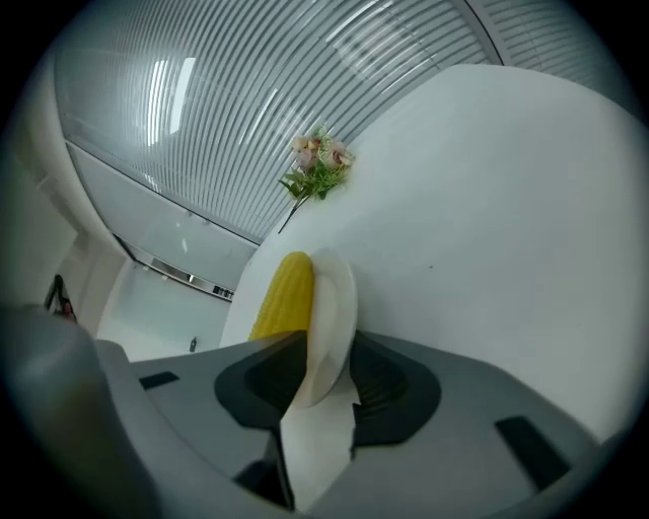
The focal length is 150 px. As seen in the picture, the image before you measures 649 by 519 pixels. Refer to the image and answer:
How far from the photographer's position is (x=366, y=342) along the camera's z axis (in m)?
0.077

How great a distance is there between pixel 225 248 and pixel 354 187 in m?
0.855

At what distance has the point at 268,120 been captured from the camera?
0.302m

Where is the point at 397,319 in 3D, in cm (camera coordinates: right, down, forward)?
(4.6, 4.0, 9.0)

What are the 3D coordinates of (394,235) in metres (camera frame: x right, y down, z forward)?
(0.056, -0.018, 0.119)

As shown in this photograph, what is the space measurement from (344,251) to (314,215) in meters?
0.146

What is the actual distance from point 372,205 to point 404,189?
3.8cm

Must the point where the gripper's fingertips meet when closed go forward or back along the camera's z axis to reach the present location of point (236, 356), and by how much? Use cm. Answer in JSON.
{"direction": "back", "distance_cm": 5.0}

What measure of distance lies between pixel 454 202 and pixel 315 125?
0.391m

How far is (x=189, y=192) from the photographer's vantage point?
48.1 centimetres

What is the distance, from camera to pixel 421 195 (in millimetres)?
113

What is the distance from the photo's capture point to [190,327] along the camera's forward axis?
1546mm

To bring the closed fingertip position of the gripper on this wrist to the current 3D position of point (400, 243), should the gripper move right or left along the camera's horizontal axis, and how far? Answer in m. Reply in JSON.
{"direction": "right", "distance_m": 0.064}

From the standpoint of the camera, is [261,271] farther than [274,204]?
No

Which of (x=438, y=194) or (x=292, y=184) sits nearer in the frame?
(x=438, y=194)

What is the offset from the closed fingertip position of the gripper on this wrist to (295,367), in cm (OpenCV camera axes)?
(-1.3, 1.7, -2.2)

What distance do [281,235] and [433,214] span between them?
39.3cm

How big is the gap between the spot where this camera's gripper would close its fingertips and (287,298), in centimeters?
3.5

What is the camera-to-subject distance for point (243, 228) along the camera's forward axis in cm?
66.2

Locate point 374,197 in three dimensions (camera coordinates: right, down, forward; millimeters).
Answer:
(55, -69, 163)

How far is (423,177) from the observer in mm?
116

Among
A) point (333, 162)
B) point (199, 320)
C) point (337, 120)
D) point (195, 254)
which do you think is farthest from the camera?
point (199, 320)

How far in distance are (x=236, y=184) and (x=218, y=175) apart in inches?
2.97

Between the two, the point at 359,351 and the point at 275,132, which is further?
the point at 275,132

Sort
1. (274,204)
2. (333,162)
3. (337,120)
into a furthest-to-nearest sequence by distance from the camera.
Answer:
(274,204) > (337,120) > (333,162)

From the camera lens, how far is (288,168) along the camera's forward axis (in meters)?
0.420

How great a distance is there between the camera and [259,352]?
0.064 metres
